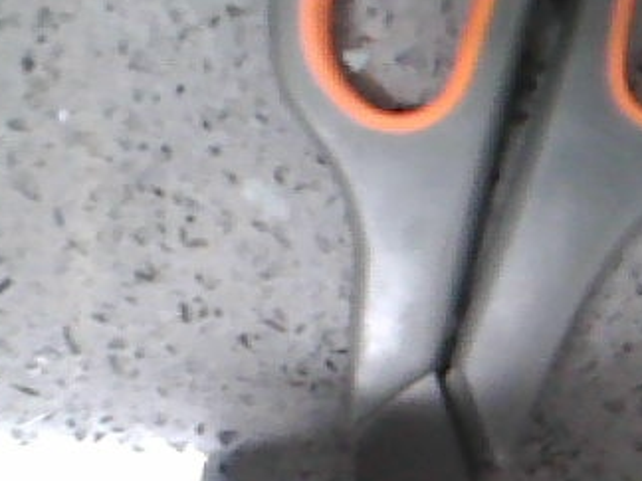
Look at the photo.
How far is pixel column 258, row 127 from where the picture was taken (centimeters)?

14

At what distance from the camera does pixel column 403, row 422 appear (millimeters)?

127

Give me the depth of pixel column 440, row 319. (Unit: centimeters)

13

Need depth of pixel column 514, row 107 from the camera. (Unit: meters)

0.13

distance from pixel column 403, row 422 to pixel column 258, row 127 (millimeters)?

45

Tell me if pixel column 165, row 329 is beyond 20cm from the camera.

no

